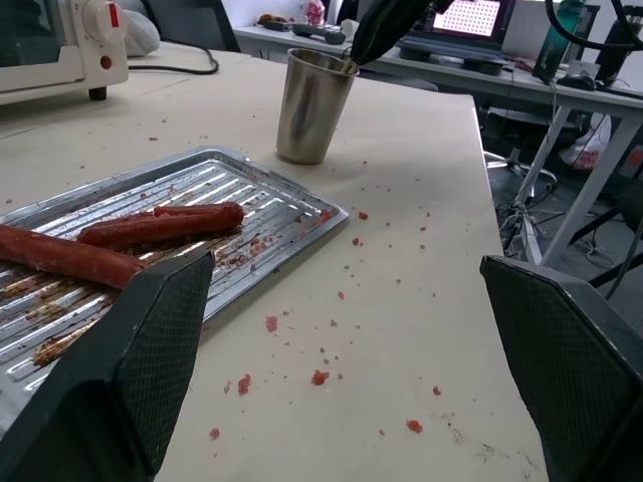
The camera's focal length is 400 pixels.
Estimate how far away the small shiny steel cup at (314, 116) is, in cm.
36.4
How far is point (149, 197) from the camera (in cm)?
27.0
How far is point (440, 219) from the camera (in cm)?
31.7
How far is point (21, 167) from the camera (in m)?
0.287
